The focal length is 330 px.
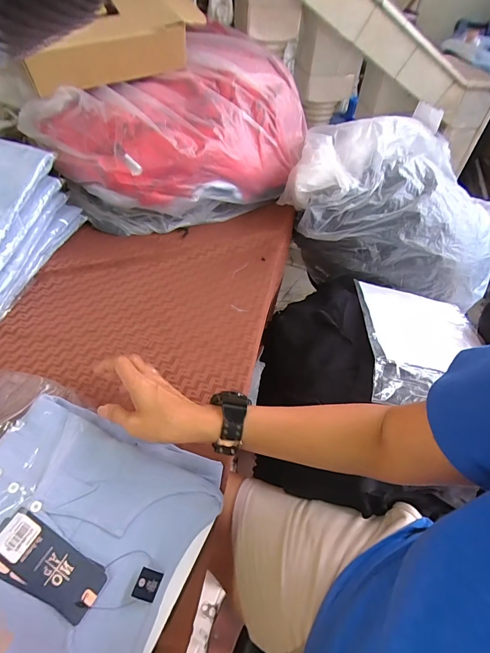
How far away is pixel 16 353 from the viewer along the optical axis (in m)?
0.525

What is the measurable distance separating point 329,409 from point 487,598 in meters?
0.202

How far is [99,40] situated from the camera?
57.8cm

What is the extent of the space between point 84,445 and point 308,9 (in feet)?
3.249

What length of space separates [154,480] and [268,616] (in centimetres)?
23.9

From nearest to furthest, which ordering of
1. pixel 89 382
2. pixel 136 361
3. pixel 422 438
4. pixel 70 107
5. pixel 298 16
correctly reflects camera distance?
pixel 422 438 < pixel 136 361 < pixel 89 382 < pixel 70 107 < pixel 298 16

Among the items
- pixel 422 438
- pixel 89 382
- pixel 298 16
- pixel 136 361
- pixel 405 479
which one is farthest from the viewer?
pixel 298 16

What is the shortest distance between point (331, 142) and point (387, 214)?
0.188m

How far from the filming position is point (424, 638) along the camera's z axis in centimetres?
21.5

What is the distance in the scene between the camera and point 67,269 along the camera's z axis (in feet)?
2.081

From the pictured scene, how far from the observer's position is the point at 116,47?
1.927 feet

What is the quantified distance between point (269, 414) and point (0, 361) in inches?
17.06

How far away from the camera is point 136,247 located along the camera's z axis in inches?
26.42

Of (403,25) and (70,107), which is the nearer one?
(70,107)

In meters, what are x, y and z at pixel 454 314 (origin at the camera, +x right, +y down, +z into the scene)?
(0.421, -0.024, 0.667)

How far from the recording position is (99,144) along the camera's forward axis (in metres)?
0.569

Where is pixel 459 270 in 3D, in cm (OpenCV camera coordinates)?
(44.2, -11.5, 68.3)

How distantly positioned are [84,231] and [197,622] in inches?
37.34

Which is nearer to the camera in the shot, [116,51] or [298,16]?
[116,51]

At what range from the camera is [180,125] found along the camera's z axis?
1.899ft

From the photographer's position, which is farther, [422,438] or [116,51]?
[116,51]

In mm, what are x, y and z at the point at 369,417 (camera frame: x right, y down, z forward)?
(138, 100, 366)

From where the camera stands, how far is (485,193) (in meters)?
2.249
